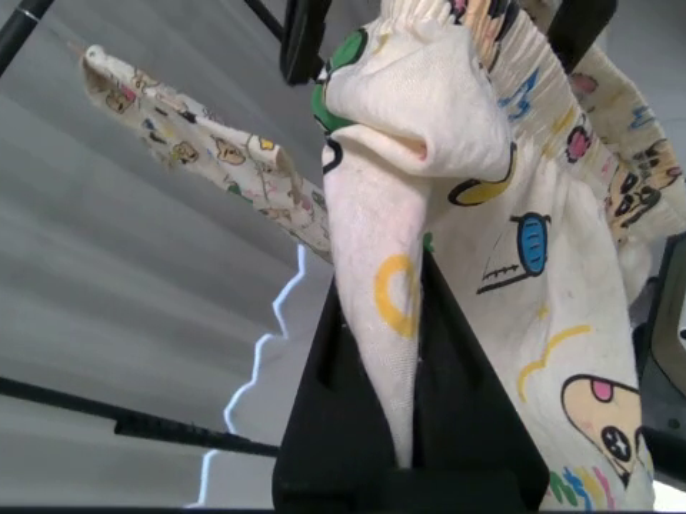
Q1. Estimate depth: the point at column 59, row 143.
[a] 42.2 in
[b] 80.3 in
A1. [a] 42.2 in

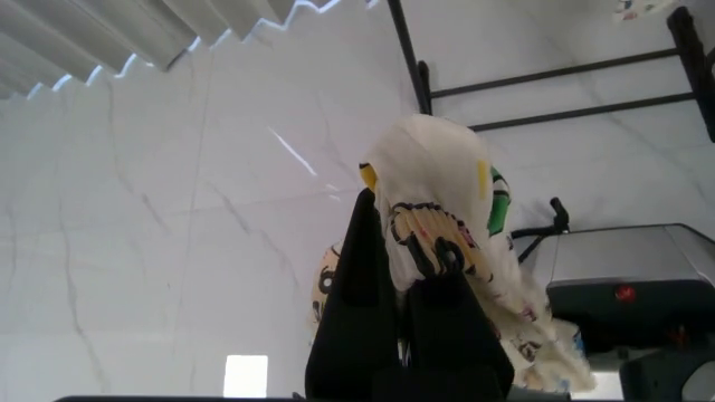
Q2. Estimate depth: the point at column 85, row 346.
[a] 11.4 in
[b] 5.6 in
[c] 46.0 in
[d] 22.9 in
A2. [c] 46.0 in

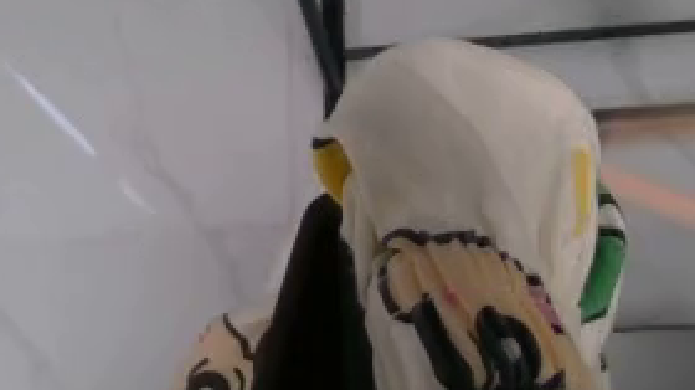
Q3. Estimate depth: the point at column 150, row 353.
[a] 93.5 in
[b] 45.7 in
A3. [b] 45.7 in

